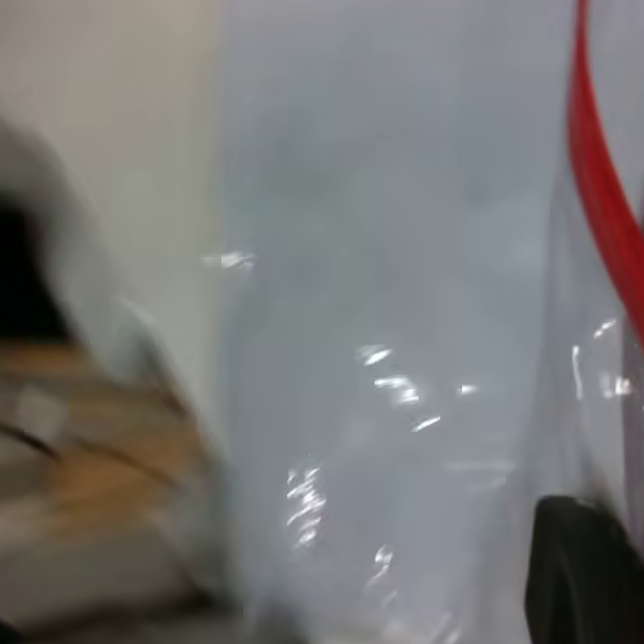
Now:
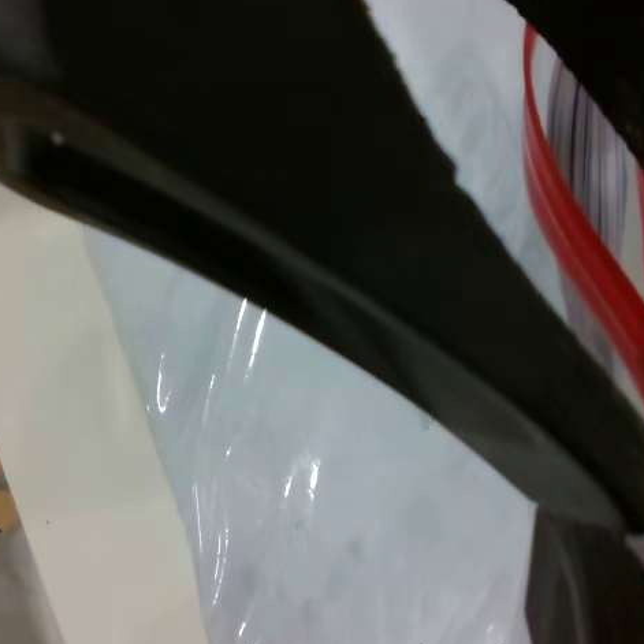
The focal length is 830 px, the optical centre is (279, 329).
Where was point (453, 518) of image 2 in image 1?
[503, 76]
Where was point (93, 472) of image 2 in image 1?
[176, 230]
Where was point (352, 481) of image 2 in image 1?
[393, 100]
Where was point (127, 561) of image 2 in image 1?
[221, 301]
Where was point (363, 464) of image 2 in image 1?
[400, 74]
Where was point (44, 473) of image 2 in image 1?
[140, 253]
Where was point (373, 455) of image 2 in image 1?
[408, 58]
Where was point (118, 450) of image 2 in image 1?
[189, 197]
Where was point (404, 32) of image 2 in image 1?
out of view
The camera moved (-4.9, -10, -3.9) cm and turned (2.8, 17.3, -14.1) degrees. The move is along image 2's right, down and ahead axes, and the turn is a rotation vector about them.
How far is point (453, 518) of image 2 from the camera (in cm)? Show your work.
Same point in image 1: (503, 76)
Lens distortion: small
With the camera's turn undone = (503, 76) rotated by (-2.8, -17.3, 14.1) degrees = (295, 158)
Parallax in y = 158 - 518 = -360 px
Pixels from centre = 158 - 329 = -171 px
Depth = (focal length * move down - pixels from centre * move ahead) / parallax = (830 * (-10) - (-171) * (-3.9)) / (-360) = (-8300 - 666.9) / (-360) = -8966.9 / (-360) = 24.9 cm
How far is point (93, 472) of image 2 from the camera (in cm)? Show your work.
Same point in image 1: (176, 230)
Lens distortion: small
With the camera's turn undone = (176, 230) rotated by (-2.8, -17.3, 14.1) degrees = (-67, 208)
Parallax in y = 208 - 472 = -264 px
Pixels from centre = 208 - 329 = -121 px
Depth = (focal length * move down - pixels from centre * move ahead) / parallax = (830 * (-10) - (-121) * (-3.9)) / (-264) = (-8300 - 471.9) / (-264) = -8771.9 / (-264) = 33.2 cm
